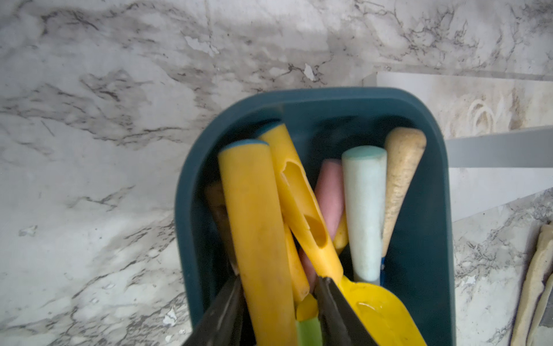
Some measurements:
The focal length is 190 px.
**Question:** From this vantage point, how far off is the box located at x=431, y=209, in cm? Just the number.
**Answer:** 13.9

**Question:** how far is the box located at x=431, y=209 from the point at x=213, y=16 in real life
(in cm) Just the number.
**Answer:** 20.1

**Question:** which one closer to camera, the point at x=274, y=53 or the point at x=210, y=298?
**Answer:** point at x=210, y=298

